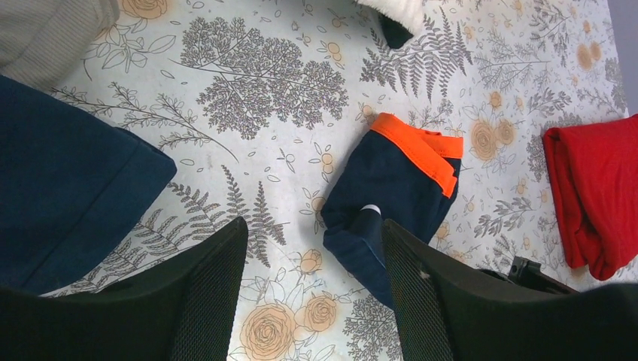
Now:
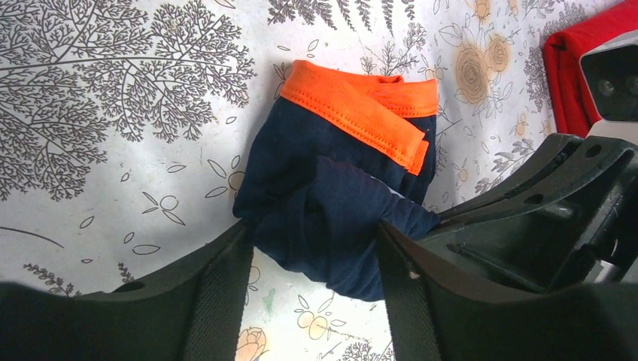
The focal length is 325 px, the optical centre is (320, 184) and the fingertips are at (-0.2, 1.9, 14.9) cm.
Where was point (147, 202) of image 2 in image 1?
[280, 154]
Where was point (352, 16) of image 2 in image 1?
[407, 87]
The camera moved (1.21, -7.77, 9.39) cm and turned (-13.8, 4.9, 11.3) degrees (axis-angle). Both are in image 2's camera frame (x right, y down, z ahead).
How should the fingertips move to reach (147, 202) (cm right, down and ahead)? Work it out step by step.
Same point in image 1: (280, 154)
Lens distortion: small
Corrected for the turn = (280, 154) rotated by (13.8, -4.9, -11.3) degrees = (235, 83)
Parallax in y = 83 − 202 = -119 px
Pixels from centre = 83 − 184 = -101 px
Depth = (focal length × move down − pixels from centre × move ahead) / parallax = (325 × (-7.77) − (-101) × 9.39) / (-119) = (-2525.25 − (-948.39)) / (-119) = -1576.86 / (-119) = 13.3 cm
Right of the camera = (x − centre x) × depth / focal length = (147 − 320) × 13.3 / 325 = -7.1 cm
Down from the camera = (y − centre y) × depth / focal length = (202 − 184) × 13.3 / 325 = 0.7 cm
From the fingertips = (right, down, depth) − fingertips = (-7.1, 0.7, 13.3) − (-0.2, 1.9, 14.9) = (-6.9, -1.2, -1.6) cm
Would the fingertips close on that exact spot? no
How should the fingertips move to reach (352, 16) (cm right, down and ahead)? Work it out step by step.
Same point in image 1: (407, 87)
Lens distortion: small
Corrected for the turn = (407, 87) rotated by (13.8, -4.9, -11.3) degrees = (355, -18)
Parallax in y = -18 − 16 = -34 px
Pixels from centre = -18 − 184 = -202 px
Depth = (focal length × move down − pixels from centre × move ahead) / parallax = (325 × (-7.77) − (-202) × 9.39) / (-34) = (-2525.25 − (-1896.78)) / (-34) = -628.47 / (-34) = 18.5 cm
Right of the camera = (x − centre x) × depth / focal length = (352 − 320) × 18.5 / 325 = 1.8 cm
Down from the camera = (y − centre y) × depth / focal length = (16 − 184) × 18.5 / 325 = -9.6 cm
From the fingertips = (right, down, depth) − fingertips = (1.8, -9.6, 18.5) − (-0.2, 1.9, 14.9) = (2.0, -11.5, 3.6) cm
Would the fingertips close on that exact spot? no
